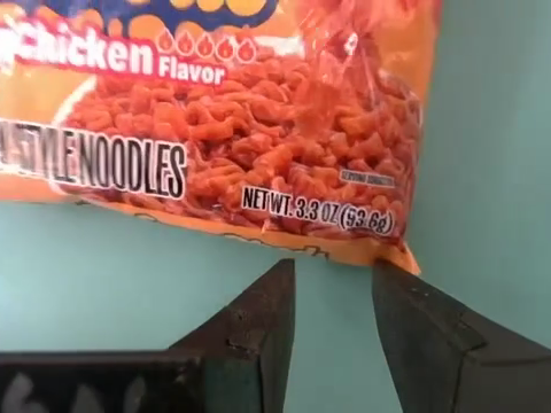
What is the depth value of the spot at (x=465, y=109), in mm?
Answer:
100 mm from the camera.
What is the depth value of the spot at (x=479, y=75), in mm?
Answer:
99 mm from the camera.
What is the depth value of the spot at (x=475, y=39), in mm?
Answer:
100 mm from the camera.
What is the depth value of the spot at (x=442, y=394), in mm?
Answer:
61 mm from the camera.
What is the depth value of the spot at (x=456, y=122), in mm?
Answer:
100 mm from the camera.
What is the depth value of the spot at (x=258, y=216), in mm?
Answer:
91 mm from the camera.
